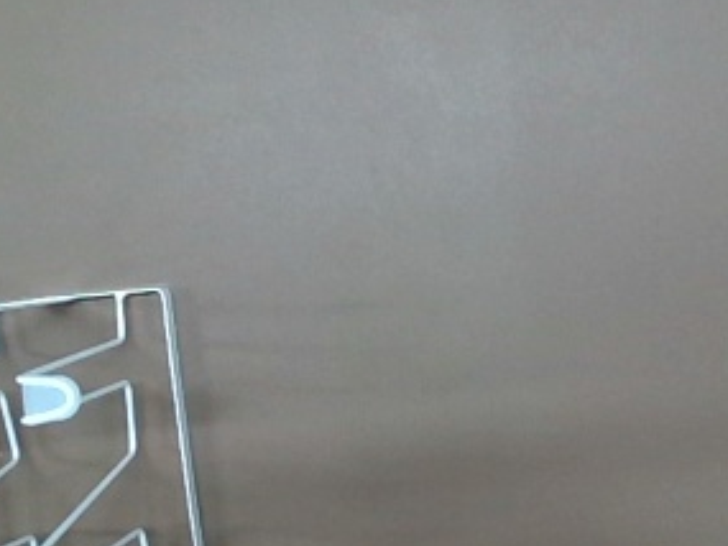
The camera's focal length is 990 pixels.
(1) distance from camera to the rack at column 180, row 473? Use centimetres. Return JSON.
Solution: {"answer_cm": 58.2}
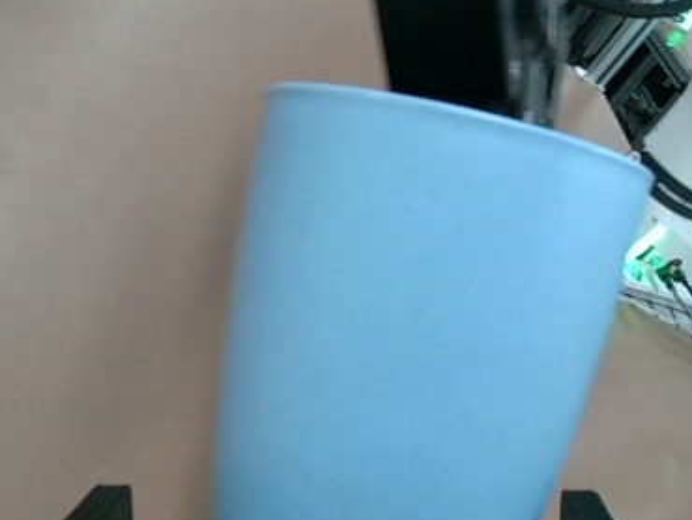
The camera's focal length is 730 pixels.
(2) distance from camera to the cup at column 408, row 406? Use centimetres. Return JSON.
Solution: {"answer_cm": 14.0}
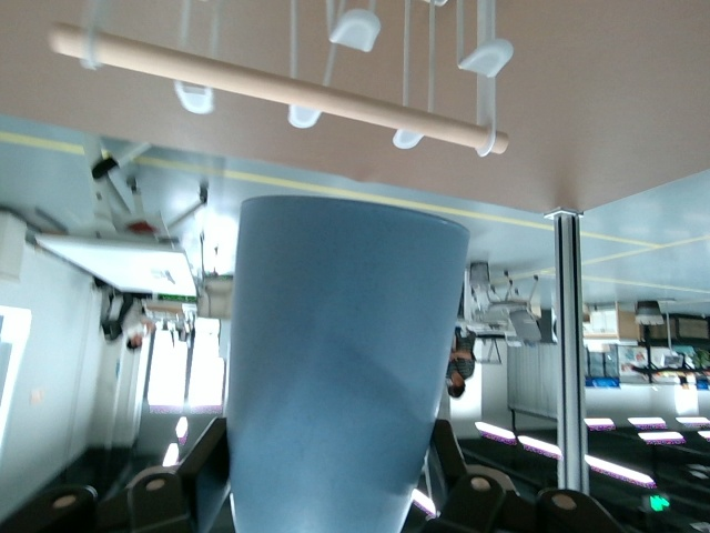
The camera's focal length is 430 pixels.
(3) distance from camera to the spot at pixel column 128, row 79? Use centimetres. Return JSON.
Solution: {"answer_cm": 50.4}
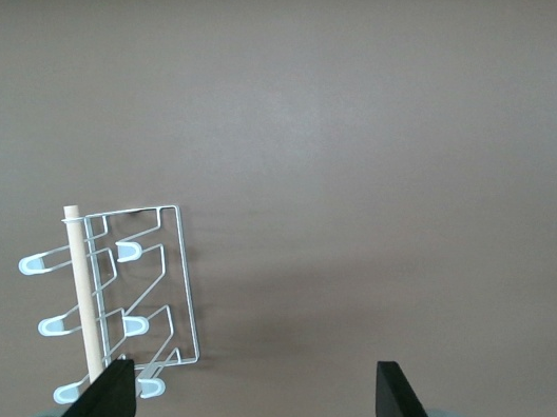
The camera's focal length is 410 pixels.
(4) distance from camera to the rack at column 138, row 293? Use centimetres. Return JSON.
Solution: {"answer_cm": 58.1}
